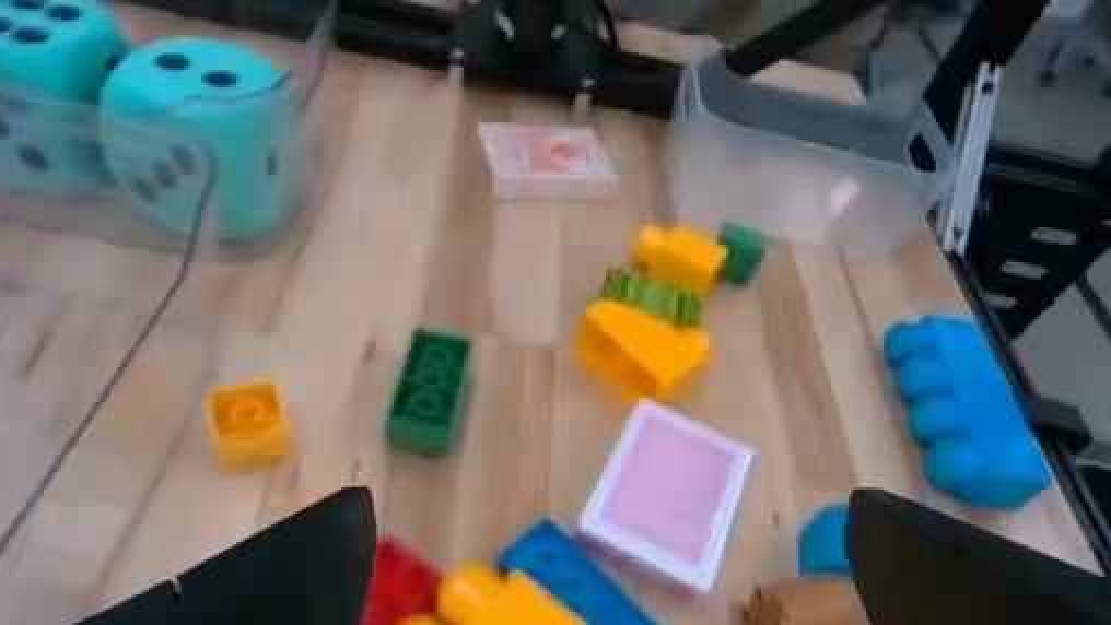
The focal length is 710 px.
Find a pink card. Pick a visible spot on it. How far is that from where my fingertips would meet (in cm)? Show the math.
Where the fingertips would meet: at (621, 524), depth ≈ 11.0 cm
Pink card: at (665, 490), depth ≈ 34.7 cm
Ahead = object depth − fingertip depth = 34.7 − 11.0 = 23.7 cm
Right of the fingertips ≈ 4.4 cm
Down from the fingertips ≈ 2.5 cm
Total distance = √(ahead² + right² + down²) = √(23.7² + 4.4² + 2.5²) = 24.2 cm
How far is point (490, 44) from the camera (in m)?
0.582
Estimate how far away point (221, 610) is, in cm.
6.7
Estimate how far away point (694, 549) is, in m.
0.329
